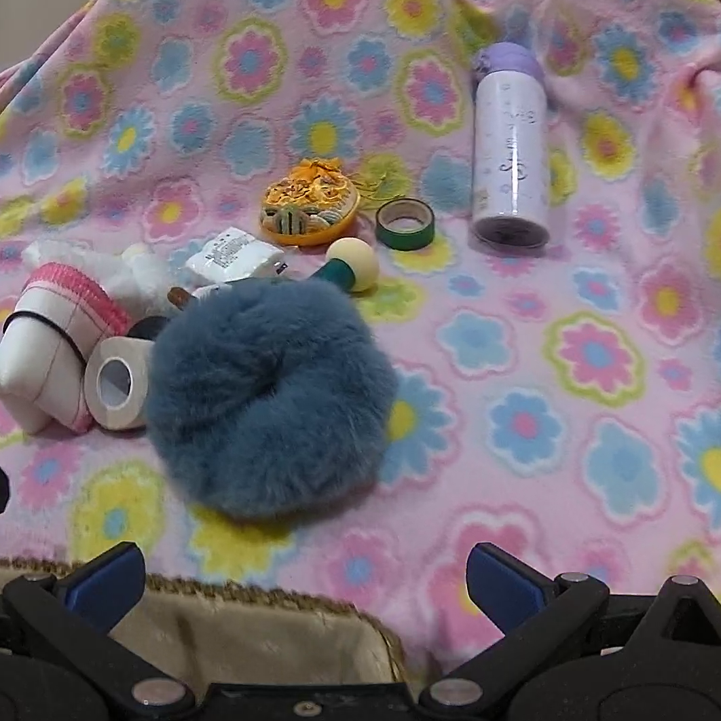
Query: I'm trying to figure out the layout here. Is the lilac bottle on the left or the right of the blue furry toy in the photo?
Result: Right
Query: in the photo, does the blue furry toy have to go down or up to get to the lilac bottle?
Result: Up
Query: To reach the lilac bottle, which is stationary, would the blue furry toy move closer to the camera or farther from the camera?
Result: Farther
Query: In the robot's view, is the blue furry toy wider than 50 mm?
Result: Yes
